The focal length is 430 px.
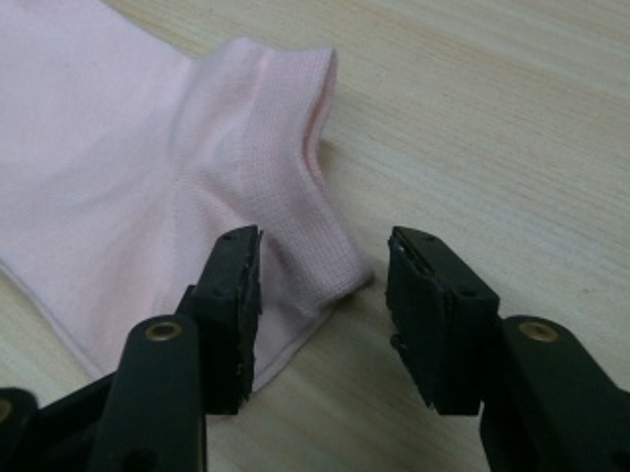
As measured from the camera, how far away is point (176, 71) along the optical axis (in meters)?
0.131

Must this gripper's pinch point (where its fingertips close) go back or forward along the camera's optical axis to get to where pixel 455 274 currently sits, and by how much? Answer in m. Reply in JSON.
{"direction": "back", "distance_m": 0.036}

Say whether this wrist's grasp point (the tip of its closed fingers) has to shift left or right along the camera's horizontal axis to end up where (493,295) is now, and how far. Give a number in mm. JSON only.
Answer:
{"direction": "right", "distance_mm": 27}

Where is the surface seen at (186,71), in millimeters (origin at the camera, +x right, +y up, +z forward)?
(-40, 51, 130)

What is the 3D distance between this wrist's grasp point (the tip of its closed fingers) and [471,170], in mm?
50

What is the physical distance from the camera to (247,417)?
4.15 inches

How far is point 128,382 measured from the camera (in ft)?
0.180

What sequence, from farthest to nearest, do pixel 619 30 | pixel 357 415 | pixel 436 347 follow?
pixel 619 30 → pixel 357 415 → pixel 436 347

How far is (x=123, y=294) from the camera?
9.7cm

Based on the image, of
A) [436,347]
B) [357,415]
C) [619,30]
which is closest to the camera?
[436,347]

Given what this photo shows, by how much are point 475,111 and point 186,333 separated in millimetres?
106

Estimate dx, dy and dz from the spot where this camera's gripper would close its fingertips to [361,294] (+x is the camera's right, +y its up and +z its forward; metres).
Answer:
(0.011, -0.009, 0.001)

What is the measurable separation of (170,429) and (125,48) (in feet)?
0.427

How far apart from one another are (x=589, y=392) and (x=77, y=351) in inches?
4.44

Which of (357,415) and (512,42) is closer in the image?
(357,415)

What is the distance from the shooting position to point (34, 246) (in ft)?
0.371

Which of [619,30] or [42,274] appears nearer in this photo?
[42,274]

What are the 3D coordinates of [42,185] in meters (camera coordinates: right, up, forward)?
(-0.076, 0.014, 0.113)

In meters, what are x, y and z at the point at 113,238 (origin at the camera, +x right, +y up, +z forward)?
(-0.049, -0.001, 0.100)

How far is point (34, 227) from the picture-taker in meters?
0.109

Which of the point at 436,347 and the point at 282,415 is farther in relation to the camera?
the point at 282,415

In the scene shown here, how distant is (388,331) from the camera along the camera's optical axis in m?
0.111

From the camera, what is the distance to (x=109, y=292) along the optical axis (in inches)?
3.81

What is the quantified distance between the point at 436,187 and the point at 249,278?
6.8 centimetres

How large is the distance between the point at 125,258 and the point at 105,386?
4.5 cm

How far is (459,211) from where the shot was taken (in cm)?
12.0

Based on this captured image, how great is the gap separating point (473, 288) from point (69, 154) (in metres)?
0.111
